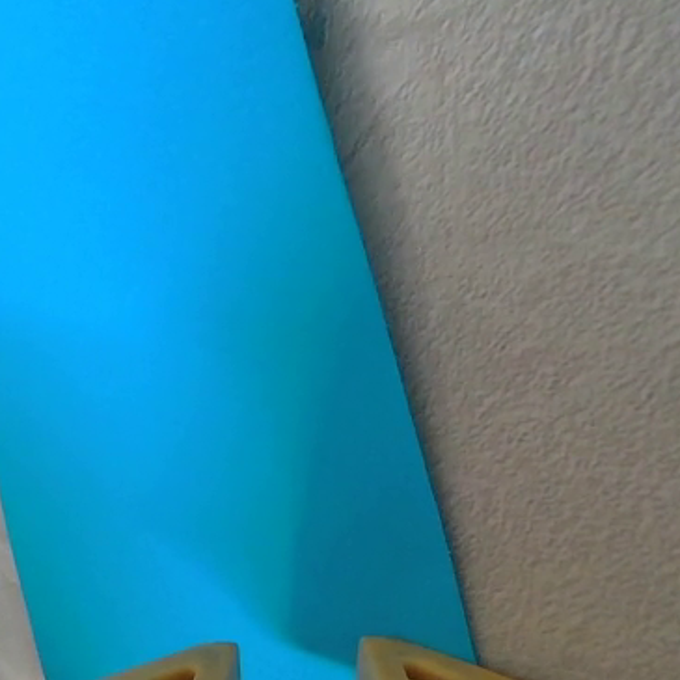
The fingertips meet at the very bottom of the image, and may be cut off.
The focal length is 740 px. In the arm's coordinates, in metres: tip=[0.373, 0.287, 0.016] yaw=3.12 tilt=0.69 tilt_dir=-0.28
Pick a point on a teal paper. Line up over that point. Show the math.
Teal paper: pixel (103, 133)
Where the gripper would land: (316, 662)
Gap right in the image: about -0.031 m
Gap up in the image: about 0.065 m
Image right, in the arm's axes = (cos(yaw), sin(yaw)) = (cos(3.12), sin(3.12)) = (-1.000, 0.022)
Image up, in the arm's axes = (-sin(yaw), cos(yaw)) = (-0.022, -1.000)
Move = gap right * image right + gap up * image up = -0.031 * (-1.000, 0.022) + 0.065 * (-0.022, -1.000) = (0.030, -0.066) m
Goal = tip + move = (0.373, 0.287) + (0.030, -0.066) = (0.403, 0.221) m
Length of the move = sqrt(0.030^2 + (-0.066)^2) = 0.072 m
Lined up before moving (within 0.02 m)? 0.072 >= 0.02, so no
